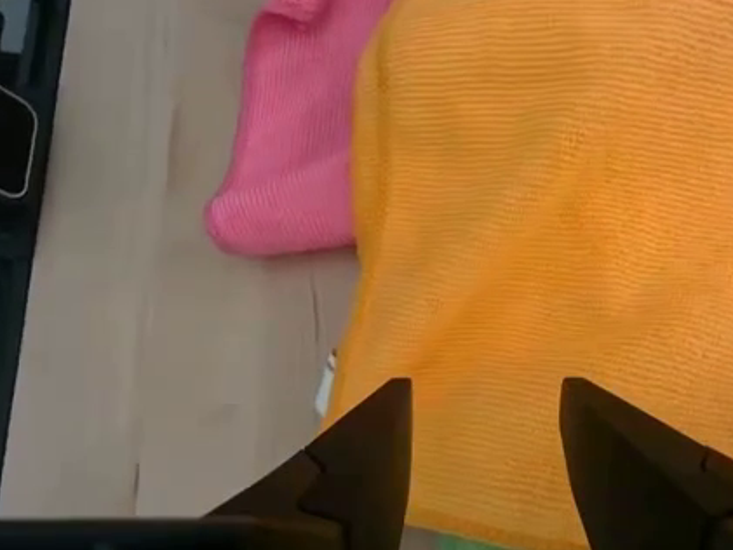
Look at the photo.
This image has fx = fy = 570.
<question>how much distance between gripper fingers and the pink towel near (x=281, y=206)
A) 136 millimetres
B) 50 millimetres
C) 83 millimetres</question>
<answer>A</answer>
